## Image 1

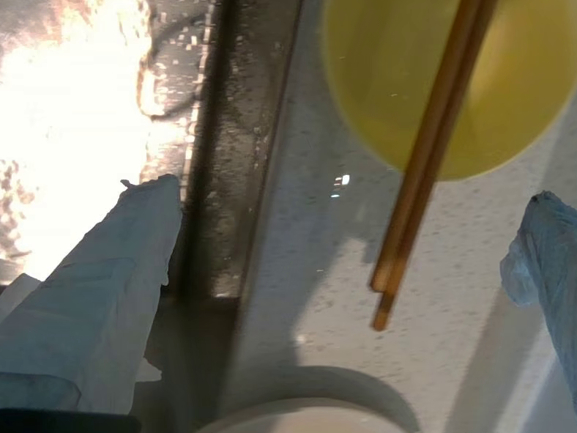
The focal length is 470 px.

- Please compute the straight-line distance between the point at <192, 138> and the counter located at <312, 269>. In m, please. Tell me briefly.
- roughly 0.226 m
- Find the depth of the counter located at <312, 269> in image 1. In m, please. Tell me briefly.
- 0.265 m or so.
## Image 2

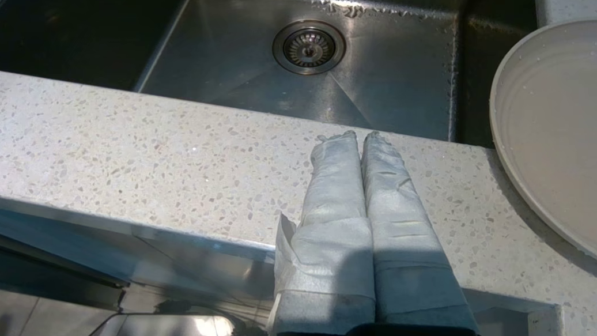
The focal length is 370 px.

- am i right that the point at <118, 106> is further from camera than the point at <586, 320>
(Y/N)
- Y
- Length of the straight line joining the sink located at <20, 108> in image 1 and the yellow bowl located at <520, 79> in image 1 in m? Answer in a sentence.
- They're about 0.384 m apart.
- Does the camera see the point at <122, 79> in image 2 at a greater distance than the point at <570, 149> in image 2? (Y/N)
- Y
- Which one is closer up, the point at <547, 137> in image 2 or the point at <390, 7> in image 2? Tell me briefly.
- Going with the point at <547, 137> in image 2.
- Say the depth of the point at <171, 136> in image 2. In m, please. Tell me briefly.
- About 0.270 m.
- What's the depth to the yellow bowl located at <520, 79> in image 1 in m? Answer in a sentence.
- It's roughly 0.211 m from the lens.
